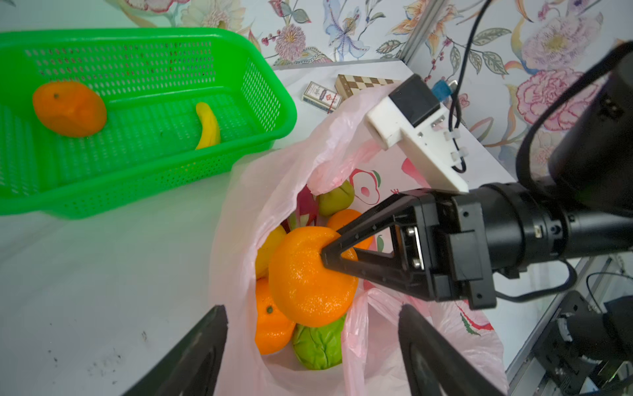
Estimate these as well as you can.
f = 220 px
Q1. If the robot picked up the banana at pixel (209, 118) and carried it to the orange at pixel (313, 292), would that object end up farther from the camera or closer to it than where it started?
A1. closer

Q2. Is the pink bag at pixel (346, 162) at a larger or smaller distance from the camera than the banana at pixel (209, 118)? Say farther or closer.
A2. closer

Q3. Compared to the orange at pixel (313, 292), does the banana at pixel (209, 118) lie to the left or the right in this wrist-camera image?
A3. left

